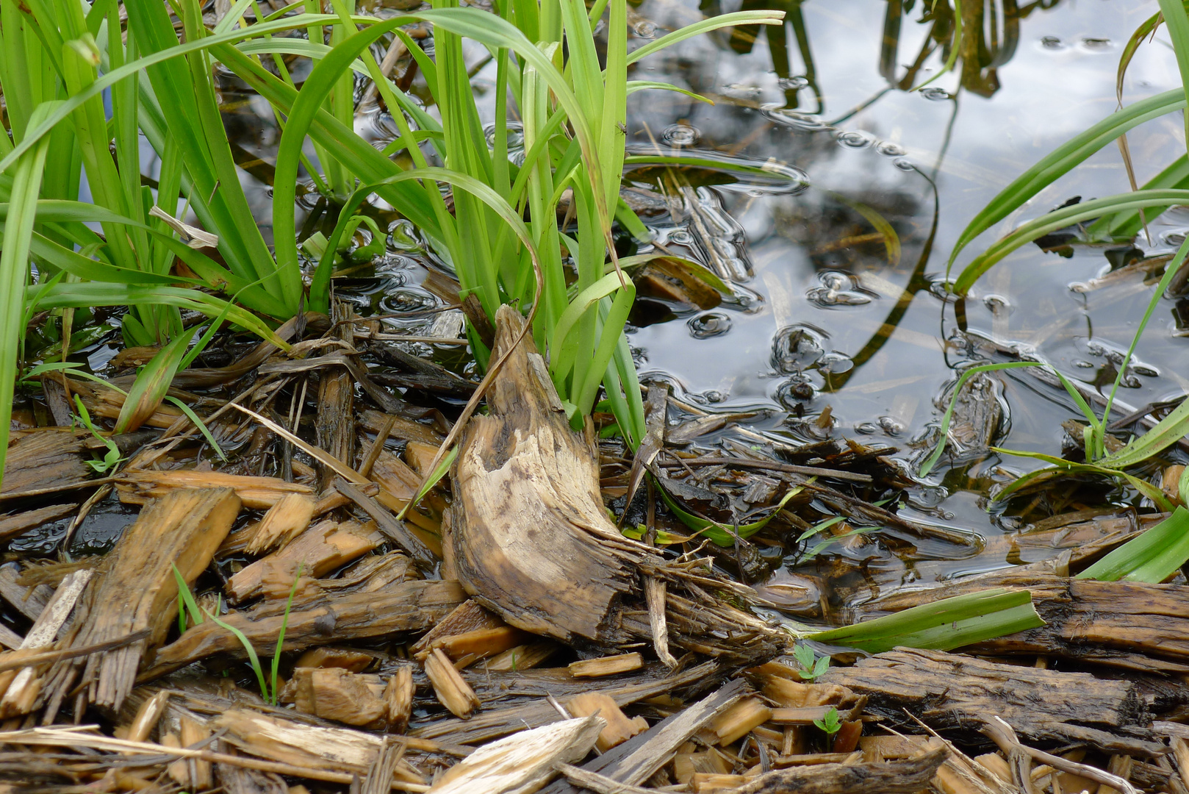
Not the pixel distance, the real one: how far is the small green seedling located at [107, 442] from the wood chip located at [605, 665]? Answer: Roughly 27 centimetres.
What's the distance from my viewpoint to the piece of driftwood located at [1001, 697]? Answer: Roughly 42 centimetres.
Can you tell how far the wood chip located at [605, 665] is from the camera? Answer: Roughly 42 centimetres.
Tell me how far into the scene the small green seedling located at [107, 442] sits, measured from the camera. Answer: Roughly 48 centimetres.
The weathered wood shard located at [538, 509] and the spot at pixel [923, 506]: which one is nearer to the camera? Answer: The weathered wood shard located at [538, 509].
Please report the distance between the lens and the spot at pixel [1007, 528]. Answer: Roughly 52 centimetres.
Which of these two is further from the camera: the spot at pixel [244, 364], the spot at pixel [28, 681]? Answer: The spot at pixel [244, 364].
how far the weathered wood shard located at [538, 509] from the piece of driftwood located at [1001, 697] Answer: Roughly 21 centimetres.
